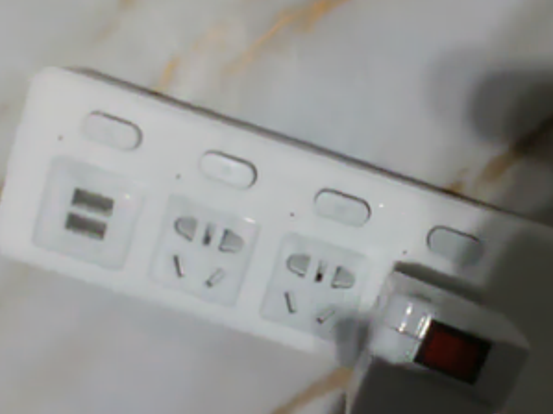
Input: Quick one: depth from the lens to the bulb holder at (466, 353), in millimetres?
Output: It's roughly 233 millimetres from the lens.
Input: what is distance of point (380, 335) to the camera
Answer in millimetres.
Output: 241 millimetres.
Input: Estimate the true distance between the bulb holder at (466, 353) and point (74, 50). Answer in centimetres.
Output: Somewhere around 18.9 centimetres.
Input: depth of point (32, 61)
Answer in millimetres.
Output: Estimated at 328 millimetres.
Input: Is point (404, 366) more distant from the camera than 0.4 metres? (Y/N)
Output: N
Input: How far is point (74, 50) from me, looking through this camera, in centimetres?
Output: Maybe 32.6 centimetres.
